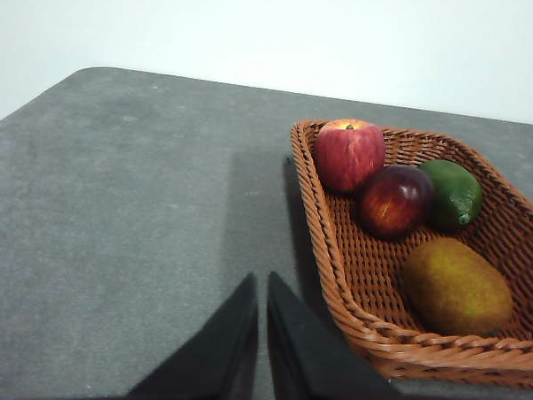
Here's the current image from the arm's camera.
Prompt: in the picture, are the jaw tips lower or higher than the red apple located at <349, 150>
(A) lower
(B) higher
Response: A

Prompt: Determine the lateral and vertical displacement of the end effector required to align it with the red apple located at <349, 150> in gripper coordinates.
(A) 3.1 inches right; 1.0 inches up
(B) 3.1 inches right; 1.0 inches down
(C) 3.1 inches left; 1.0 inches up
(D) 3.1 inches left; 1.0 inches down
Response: B

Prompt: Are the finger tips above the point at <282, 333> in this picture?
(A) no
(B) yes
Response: B

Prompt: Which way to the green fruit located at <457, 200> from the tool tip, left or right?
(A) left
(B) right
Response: B

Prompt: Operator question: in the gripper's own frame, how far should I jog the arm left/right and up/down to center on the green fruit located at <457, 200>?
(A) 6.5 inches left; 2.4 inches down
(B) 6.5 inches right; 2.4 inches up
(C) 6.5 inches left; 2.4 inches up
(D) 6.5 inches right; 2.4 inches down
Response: D

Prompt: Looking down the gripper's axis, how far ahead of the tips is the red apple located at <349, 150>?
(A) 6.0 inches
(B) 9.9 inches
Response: B

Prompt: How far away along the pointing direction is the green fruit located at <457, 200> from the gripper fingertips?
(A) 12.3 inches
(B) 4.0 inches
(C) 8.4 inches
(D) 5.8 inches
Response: C

